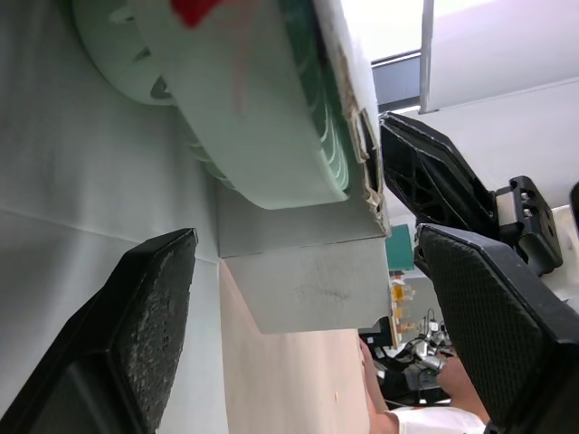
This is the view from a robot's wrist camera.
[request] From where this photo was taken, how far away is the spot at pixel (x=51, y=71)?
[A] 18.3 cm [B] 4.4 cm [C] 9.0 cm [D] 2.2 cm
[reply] C
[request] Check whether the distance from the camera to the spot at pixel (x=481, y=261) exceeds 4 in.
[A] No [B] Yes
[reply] A
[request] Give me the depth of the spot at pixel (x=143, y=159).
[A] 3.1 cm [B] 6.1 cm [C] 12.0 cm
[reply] C
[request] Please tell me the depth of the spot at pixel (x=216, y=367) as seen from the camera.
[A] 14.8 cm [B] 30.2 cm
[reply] A
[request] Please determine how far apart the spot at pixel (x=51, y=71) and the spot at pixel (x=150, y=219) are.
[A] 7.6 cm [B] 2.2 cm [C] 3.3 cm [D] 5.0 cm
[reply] D
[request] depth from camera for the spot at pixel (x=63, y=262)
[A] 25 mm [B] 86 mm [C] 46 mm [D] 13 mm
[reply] B
